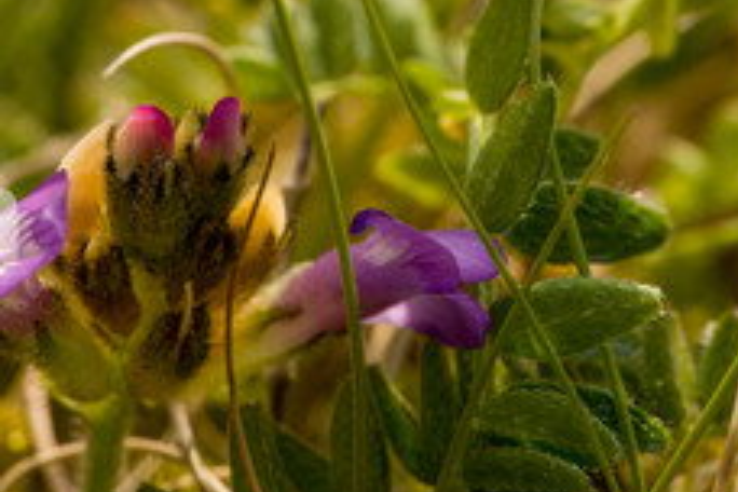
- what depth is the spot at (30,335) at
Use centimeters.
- approximately 18 cm
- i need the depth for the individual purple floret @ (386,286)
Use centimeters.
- approximately 18 cm
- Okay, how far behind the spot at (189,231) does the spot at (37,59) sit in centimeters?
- approximately 7 cm
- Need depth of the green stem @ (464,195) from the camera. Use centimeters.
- approximately 18 cm
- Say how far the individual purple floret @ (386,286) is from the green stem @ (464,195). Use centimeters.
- approximately 1 cm
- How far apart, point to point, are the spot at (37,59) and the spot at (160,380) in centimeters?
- approximately 8 cm
